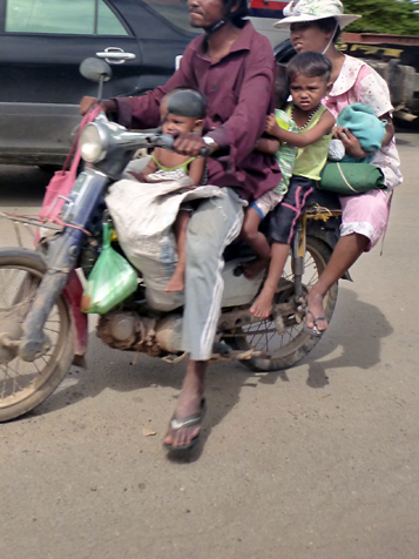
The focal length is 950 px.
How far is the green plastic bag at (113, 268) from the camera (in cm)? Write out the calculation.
Edges: (110, 225), (84, 312)
Actual size ≈ 32.0 cm
Size in pixels = √((110 - 84)² + (312 - 225)²) = 91 px
Depth = focal length · actual size / size in pixels = 950 · 32.0 / 91 = 334.1 cm
